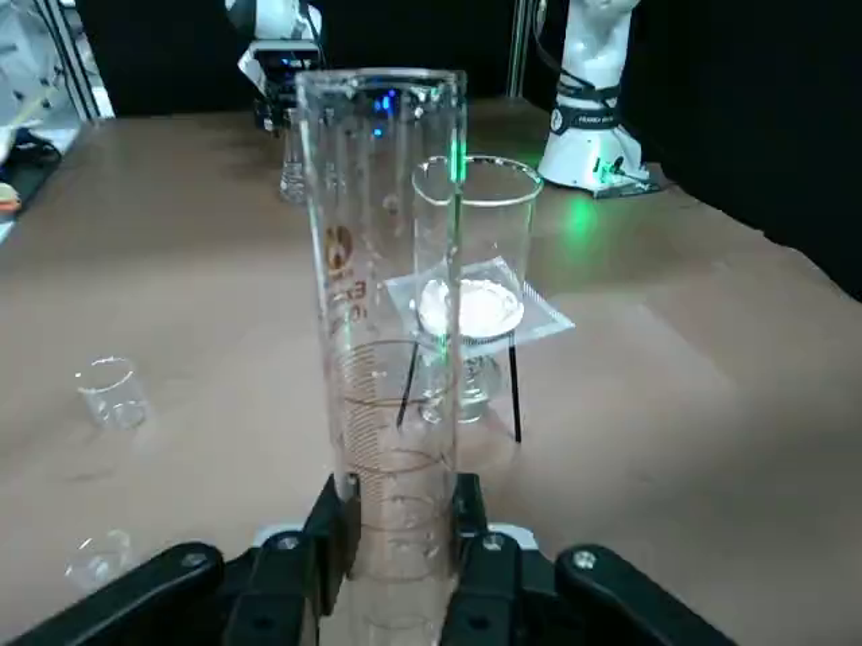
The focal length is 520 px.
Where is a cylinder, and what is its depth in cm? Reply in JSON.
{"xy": [372, 124], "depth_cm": 9.1}
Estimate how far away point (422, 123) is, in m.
0.092
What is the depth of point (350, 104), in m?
0.090
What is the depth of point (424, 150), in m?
0.094
